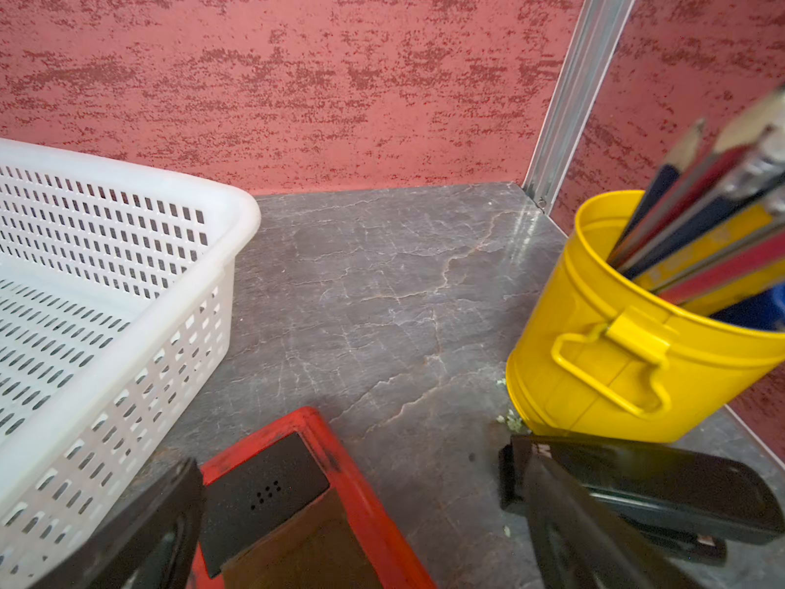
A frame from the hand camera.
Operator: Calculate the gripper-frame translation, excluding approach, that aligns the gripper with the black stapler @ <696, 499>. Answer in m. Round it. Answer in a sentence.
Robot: Shift 0.14 m right and 0.05 m down.
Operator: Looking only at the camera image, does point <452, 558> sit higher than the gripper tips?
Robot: No.
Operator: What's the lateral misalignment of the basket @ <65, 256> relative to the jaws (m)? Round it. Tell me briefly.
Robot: 0.25 m left, more or less.
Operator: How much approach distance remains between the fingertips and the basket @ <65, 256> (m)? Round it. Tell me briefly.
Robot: The basket @ <65, 256>: 0.20 m.
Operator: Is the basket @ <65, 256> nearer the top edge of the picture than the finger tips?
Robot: Yes.
